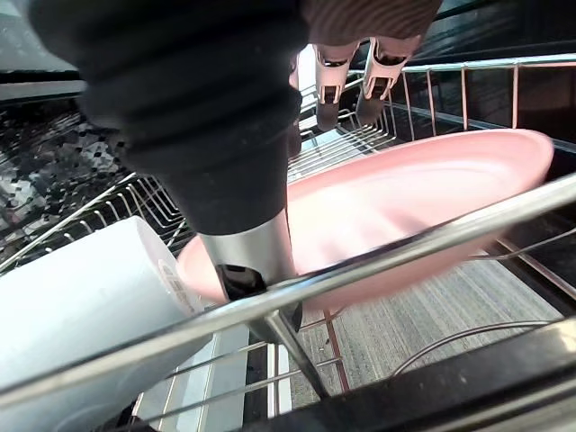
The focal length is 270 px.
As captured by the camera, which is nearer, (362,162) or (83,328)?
(83,328)

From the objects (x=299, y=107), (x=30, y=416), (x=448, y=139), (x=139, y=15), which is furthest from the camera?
(x=448, y=139)

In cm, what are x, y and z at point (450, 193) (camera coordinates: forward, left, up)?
(16.1, -9.9, 2.0)

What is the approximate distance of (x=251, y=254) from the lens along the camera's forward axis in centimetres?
6.9

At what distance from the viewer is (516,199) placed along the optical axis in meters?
0.067

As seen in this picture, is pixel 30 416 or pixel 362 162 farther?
pixel 362 162

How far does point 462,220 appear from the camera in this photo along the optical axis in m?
0.069

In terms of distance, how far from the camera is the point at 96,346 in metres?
0.105

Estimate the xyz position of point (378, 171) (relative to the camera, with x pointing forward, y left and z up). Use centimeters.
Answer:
(22.6, -8.0, 4.6)

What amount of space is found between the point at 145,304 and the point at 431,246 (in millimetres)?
108

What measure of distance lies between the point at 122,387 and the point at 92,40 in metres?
0.116

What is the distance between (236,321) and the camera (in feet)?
0.212

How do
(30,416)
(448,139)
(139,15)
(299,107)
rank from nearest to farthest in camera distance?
1. (139,15)
2. (299,107)
3. (30,416)
4. (448,139)

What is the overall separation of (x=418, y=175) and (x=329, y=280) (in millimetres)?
161

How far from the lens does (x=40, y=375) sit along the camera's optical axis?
0.225ft

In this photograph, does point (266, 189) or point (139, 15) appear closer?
point (139, 15)

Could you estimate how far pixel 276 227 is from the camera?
70 mm

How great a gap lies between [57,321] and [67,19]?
11.0 centimetres

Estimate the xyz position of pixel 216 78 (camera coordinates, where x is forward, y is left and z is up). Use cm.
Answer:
(4.9, 1.2, 2.7)

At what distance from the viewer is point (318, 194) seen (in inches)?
9.24

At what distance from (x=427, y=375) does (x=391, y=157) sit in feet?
0.654

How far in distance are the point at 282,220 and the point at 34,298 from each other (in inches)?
4.44

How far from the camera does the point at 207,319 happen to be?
64mm
